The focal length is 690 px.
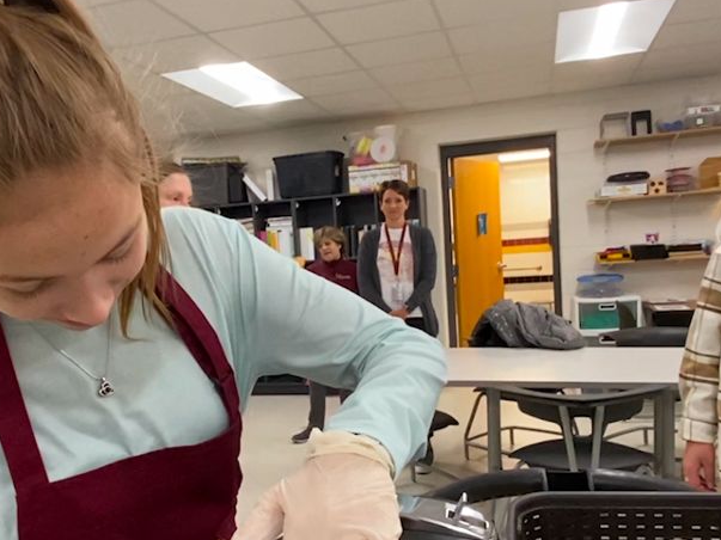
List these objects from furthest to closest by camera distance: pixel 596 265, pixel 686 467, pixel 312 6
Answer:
pixel 596 265
pixel 312 6
pixel 686 467

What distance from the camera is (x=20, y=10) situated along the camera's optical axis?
607 millimetres

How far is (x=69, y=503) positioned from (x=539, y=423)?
15.1 ft

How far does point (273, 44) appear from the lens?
426cm

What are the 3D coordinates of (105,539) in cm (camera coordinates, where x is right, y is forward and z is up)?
(-26, 66, -27)

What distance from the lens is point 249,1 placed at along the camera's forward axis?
356cm

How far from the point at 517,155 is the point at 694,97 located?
3.02 meters

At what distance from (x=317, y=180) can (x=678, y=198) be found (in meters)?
3.02

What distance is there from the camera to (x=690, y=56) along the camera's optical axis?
530 centimetres

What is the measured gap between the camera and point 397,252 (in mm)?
4493

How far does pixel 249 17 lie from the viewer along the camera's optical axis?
377cm

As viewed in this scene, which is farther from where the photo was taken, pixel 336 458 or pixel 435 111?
pixel 435 111

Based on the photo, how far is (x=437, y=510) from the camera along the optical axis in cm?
53

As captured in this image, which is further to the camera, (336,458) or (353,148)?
(353,148)

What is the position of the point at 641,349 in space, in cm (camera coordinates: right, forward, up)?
(130, 332, -38)

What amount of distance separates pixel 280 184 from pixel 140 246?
5.79 metres

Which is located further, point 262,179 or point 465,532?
point 262,179

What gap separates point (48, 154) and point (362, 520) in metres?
0.39

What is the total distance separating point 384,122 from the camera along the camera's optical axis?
6.61 meters

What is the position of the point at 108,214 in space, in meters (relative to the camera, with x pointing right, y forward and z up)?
(-0.23, 0.60, 0.05)

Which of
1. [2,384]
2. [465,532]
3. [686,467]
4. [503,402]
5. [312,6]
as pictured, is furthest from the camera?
[503,402]

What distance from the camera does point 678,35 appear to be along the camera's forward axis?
15.5 feet

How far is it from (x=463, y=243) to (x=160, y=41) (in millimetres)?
3626
